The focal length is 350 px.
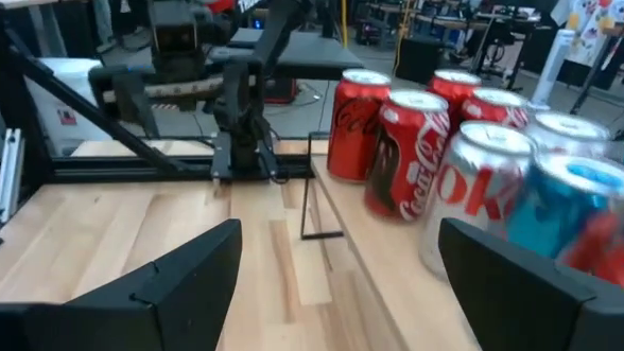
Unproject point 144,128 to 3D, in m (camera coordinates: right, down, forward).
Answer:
(-0.171, -0.048, 0.352)

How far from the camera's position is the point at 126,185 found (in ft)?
2.078

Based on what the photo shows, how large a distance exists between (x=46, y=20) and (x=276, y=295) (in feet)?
10.181

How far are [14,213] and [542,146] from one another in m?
0.714

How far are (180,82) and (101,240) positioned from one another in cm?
28.0

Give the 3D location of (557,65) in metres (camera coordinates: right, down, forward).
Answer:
(2.818, -1.265, 3.897)

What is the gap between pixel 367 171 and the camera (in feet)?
1.201

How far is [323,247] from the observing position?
53.2 cm

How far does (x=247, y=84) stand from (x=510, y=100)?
289 millimetres

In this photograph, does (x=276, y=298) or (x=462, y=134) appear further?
(x=276, y=298)

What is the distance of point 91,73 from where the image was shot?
350 mm

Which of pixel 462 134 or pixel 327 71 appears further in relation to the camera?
pixel 327 71

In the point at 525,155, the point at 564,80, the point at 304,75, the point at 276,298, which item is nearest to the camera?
the point at 525,155

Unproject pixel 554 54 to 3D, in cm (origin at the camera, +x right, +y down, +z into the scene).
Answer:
(276.0, -137.6, 386.6)

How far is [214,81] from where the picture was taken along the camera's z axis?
0.411 metres

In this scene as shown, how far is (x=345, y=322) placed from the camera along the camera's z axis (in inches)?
16.47

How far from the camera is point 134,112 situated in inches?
14.31

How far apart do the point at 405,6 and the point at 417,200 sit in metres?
5.336

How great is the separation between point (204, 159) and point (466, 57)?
4.932 meters

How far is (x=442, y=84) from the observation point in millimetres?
401

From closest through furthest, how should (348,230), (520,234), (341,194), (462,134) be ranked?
(520,234), (462,134), (348,230), (341,194)

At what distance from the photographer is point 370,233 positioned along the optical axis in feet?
1.109

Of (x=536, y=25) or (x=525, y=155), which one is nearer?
(x=525, y=155)
